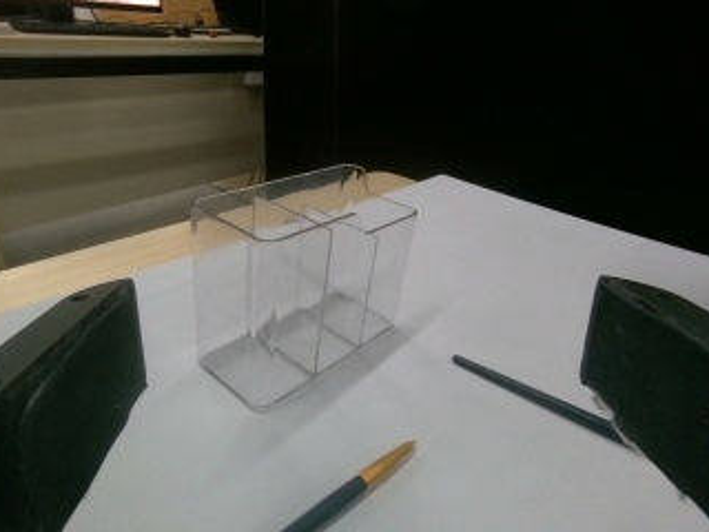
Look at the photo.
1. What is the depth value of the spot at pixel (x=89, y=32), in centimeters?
Somewhere near 133.3 cm.
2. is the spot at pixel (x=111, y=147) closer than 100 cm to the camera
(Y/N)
N.
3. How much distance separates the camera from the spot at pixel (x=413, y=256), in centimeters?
Estimated at 44.0 cm.
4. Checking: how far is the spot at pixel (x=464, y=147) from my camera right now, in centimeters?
Its depth is about 123.2 cm.
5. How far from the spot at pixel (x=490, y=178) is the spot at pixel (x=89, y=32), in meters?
Somewhere around 1.203 m.
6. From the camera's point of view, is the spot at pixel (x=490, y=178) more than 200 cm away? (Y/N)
N.
